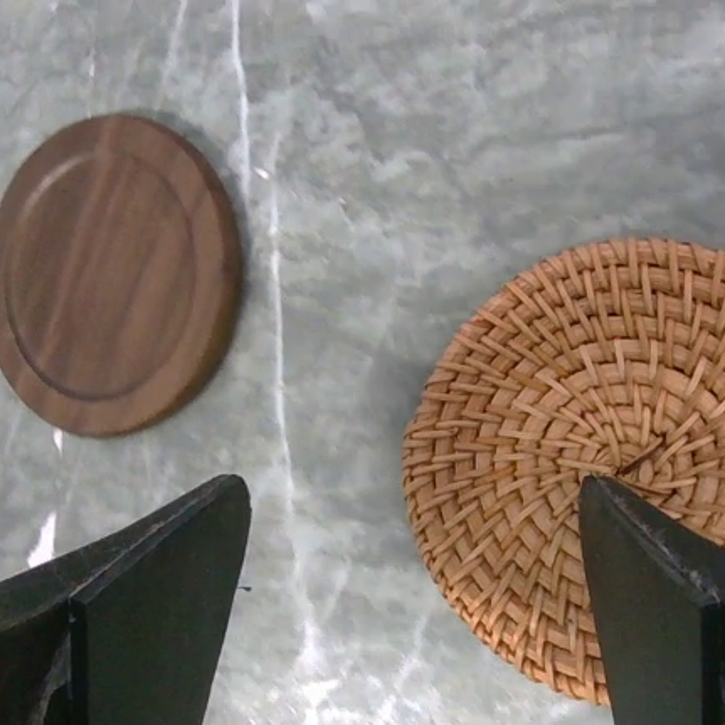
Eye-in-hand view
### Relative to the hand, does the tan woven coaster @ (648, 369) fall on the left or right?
My answer: right.

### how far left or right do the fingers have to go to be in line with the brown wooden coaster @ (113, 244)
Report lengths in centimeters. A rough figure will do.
9 centimetres to the left, more or less.

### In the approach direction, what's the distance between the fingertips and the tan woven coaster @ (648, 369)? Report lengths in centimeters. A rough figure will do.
About 2 centimetres.

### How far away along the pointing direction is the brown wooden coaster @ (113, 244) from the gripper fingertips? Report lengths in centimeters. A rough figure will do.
8 centimetres ahead.

